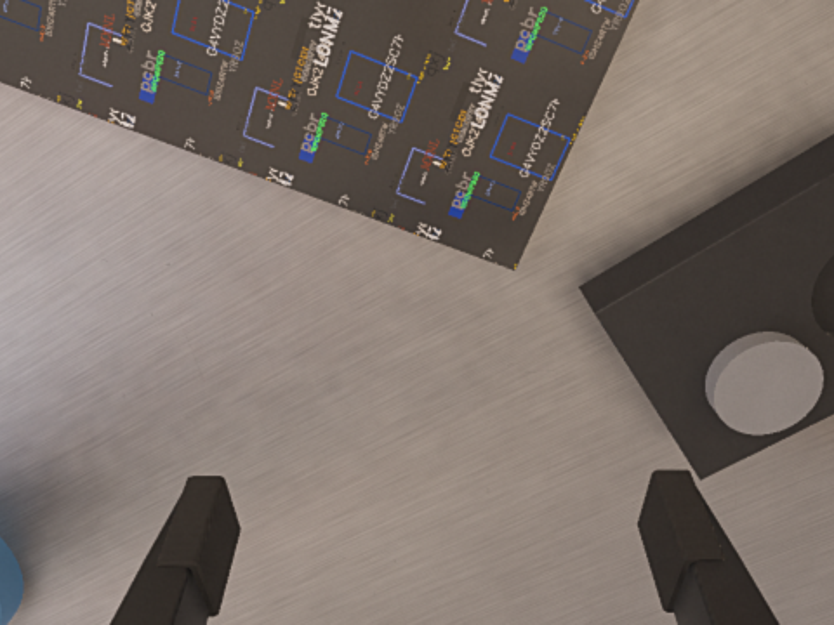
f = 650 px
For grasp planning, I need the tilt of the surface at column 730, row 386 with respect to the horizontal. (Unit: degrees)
0 degrees
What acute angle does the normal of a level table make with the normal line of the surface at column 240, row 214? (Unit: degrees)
0 degrees
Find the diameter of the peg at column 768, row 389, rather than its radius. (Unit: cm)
4cm
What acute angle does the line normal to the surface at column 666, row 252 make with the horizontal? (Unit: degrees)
0 degrees
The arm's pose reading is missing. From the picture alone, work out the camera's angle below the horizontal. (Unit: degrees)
67 degrees
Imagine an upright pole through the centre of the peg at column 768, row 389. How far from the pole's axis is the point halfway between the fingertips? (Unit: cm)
12cm
